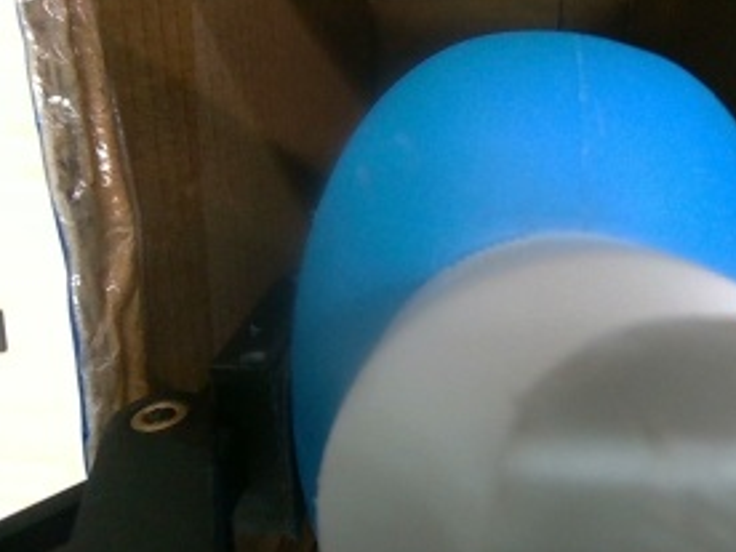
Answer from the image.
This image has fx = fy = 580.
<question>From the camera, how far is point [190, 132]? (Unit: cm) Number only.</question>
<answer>8.7</answer>
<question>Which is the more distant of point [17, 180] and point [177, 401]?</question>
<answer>point [17, 180]</answer>
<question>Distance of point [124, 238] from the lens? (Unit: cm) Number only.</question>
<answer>7.4</answer>
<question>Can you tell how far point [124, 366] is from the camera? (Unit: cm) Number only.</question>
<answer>7.3</answer>
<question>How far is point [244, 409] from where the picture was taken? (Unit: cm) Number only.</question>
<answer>8.2</answer>
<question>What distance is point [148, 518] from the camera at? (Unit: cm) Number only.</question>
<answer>6.4</answer>
